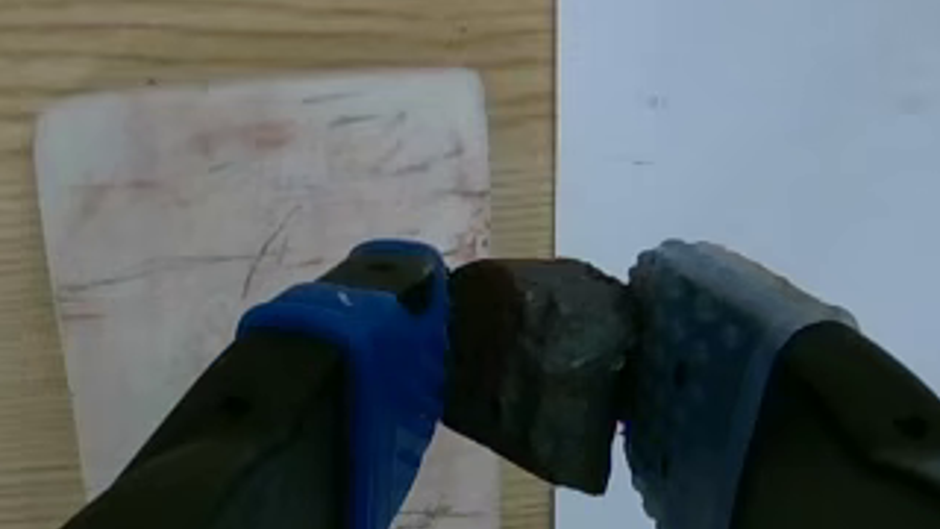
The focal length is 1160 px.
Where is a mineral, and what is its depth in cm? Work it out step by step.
Pixel: (527, 362)
Edges: (534, 474), (544, 260)
Apparent size = √((544 − 534)² + (474 − 260)²) = 214 px
True size ≈ 2.7 cm
Distance from the camera = focal length × true size / apparent size = 1160 × 2.7 / 214 = 14.6 cm
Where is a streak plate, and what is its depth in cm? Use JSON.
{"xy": [251, 239], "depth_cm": 16.2}
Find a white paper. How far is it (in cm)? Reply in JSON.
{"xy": [929, 80], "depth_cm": 17.3}
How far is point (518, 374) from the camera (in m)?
0.142
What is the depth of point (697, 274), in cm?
13.1
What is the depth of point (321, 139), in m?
0.158
